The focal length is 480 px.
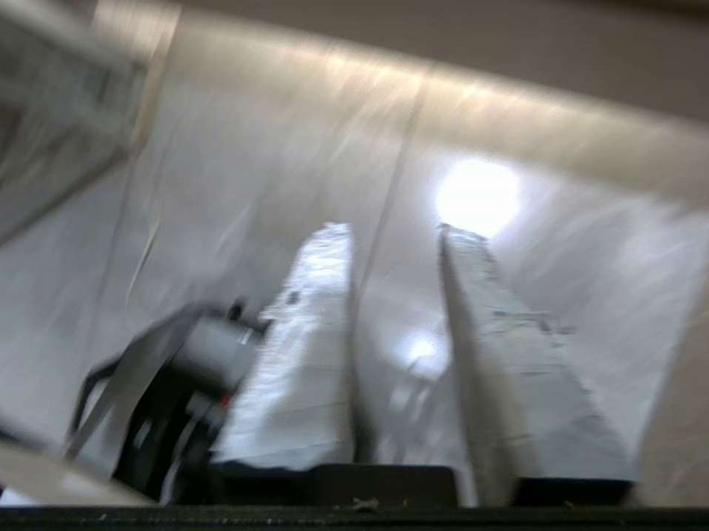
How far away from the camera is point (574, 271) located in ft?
2.78

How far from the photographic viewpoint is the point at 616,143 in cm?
82.9

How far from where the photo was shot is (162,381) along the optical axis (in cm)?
79.0

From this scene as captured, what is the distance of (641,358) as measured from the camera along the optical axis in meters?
0.82

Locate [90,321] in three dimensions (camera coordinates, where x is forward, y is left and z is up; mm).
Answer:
(1097, 613, -129)

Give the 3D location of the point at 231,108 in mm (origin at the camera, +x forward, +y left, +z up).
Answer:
(1009, 262, 336)

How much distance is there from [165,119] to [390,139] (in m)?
0.51

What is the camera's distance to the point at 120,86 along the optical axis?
1.02 m

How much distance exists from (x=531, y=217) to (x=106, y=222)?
917 millimetres

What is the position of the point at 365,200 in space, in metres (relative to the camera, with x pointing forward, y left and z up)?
(0.940, -0.020, 0.128)

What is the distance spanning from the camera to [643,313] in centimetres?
82.0

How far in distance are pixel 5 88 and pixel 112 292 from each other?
55.5cm

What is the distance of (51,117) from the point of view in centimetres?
108.9

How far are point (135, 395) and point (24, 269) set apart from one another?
57.9 centimetres

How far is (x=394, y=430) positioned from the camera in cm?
93.5

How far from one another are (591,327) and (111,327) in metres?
1.01

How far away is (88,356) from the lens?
1100 millimetres

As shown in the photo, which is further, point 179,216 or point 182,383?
point 179,216

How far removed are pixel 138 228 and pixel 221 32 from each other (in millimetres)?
466
